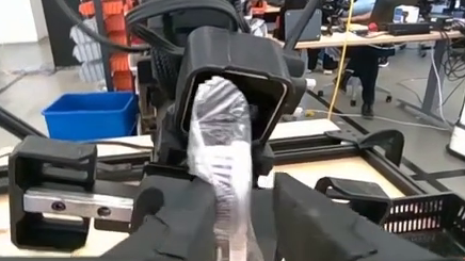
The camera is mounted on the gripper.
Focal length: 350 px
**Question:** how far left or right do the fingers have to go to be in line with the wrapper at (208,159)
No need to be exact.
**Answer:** 0.01m left

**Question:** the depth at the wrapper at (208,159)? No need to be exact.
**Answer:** 0.11m

